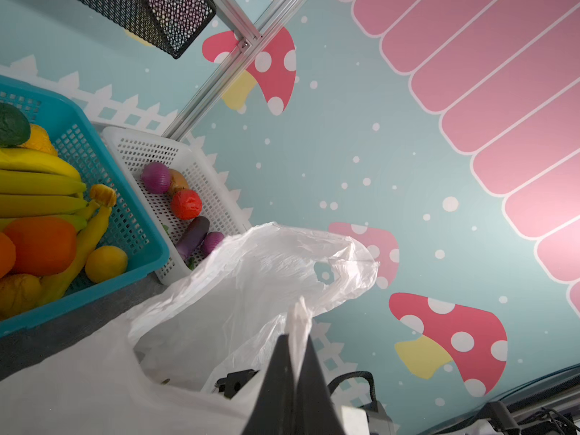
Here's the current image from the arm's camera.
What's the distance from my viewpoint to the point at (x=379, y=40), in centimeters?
53.5 cm or so.
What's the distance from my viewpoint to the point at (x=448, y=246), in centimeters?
54.8 cm or so.
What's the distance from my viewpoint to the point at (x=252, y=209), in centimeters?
68.4 cm or so.
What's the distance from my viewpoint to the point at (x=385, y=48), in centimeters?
53.3 cm or so.
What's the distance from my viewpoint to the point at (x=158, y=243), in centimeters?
42.8 cm or so.
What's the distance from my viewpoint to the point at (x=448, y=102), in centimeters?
51.0 cm or so.
